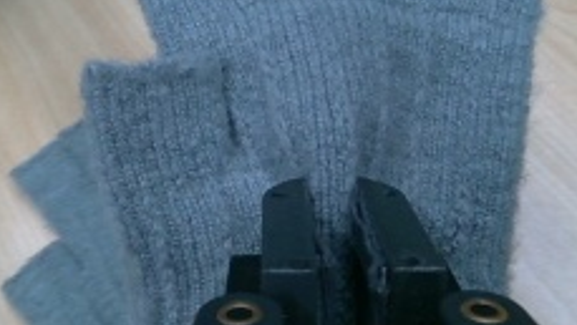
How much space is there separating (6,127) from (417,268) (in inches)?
8.68

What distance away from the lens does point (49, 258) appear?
8.24 inches

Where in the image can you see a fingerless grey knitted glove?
[318, 74]

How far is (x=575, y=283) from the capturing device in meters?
0.201

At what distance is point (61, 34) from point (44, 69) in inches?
0.77

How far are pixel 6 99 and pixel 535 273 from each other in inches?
9.21

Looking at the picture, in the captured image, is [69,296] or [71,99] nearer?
[69,296]

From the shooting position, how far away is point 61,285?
0.204 metres

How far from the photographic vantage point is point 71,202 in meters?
0.216

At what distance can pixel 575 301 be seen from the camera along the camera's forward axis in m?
0.198

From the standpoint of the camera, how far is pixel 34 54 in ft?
0.833

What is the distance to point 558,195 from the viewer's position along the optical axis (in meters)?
0.213

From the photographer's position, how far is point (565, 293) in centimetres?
19.9

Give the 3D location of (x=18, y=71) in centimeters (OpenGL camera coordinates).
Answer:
(-12.3, 4.1, -25.1)

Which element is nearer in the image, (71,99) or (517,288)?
(517,288)

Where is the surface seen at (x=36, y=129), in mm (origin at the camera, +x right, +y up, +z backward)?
(-110, 14, -239)

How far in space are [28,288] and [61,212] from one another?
0.031 meters
